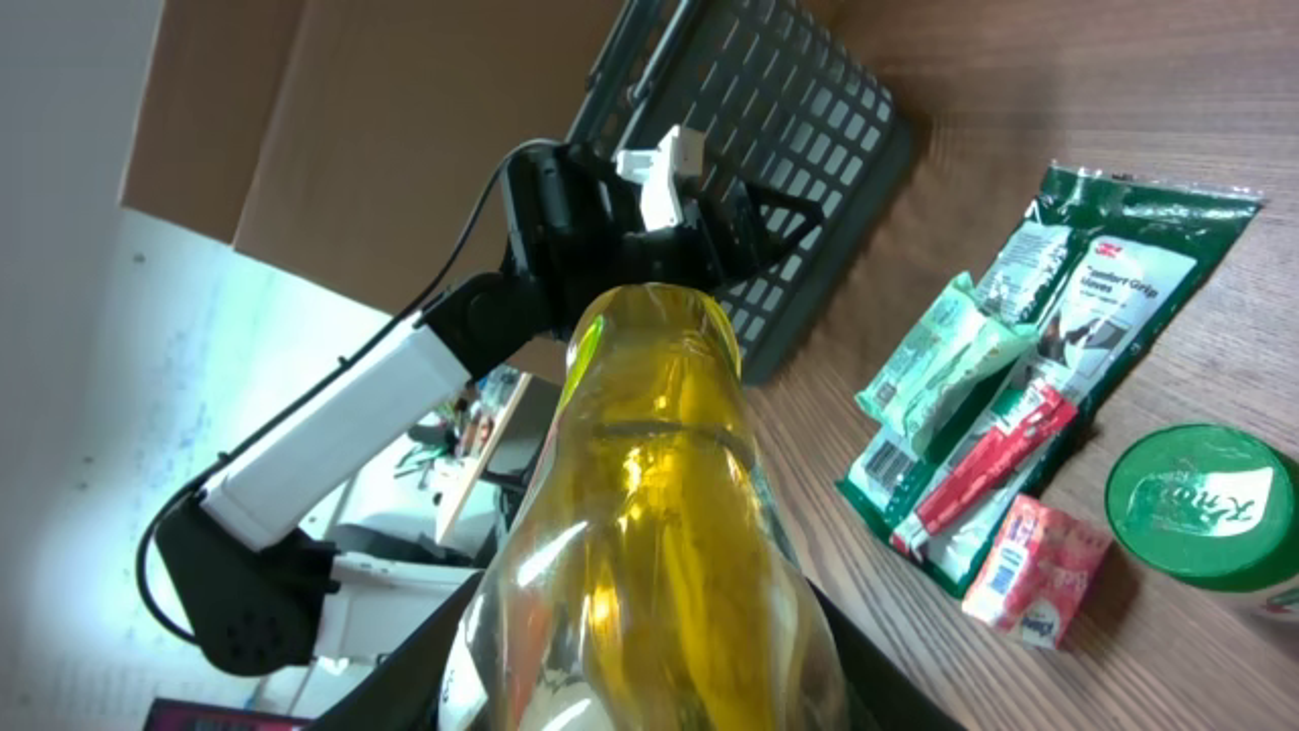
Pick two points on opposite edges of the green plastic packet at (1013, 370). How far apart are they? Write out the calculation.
True size ≈ 29.4 cm
Edges: (884, 539), (1160, 180)
Apparent size = √((1160 - 884)² + (539 - 180)²) = 453 px
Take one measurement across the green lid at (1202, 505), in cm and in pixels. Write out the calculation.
True size ≈ 6.6 cm
Edges: (1202, 425), (1202, 587)
Apparent size = 587 - 425 = 162 px
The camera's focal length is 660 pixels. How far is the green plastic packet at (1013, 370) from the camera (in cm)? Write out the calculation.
Depth = focal length × true size / apparent size = 660 × 29.4 / 453 = 42.8 cm
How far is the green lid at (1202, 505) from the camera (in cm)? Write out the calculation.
Depth = focal length × true size / apparent size = 660 × 6.6 / 162 = 26.9 cm
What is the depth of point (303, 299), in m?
2.391
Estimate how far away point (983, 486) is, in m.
0.421
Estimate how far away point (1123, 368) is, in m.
0.390
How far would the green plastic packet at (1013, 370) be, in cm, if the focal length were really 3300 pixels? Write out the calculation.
Depth = focal length × true size / apparent size = 3300 × 29.4 / 453 = 214.2 cm
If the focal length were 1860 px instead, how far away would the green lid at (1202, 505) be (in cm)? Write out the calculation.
Depth = focal length × true size / apparent size = 1860 × 6.6 / 162 = 75.8 cm
